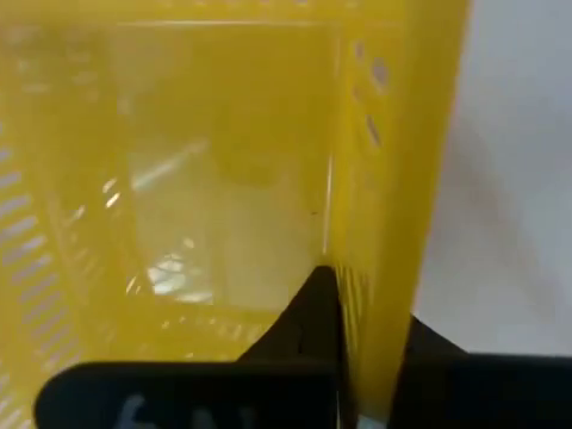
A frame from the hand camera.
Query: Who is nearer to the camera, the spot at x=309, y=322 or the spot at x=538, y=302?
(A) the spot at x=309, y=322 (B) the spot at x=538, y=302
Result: A
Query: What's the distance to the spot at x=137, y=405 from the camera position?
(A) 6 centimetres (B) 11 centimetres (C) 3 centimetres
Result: C
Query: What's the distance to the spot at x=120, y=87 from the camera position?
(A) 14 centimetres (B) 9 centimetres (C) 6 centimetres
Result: A
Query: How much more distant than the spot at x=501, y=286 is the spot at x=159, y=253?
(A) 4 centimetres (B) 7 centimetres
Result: A
